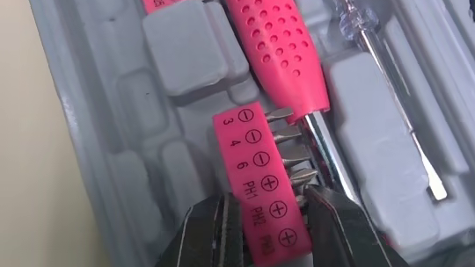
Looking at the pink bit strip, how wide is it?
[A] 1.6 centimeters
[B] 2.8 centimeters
[A]
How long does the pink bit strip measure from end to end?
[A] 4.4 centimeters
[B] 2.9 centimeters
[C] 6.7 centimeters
[A]
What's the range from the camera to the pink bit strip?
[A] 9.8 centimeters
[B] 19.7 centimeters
[A]
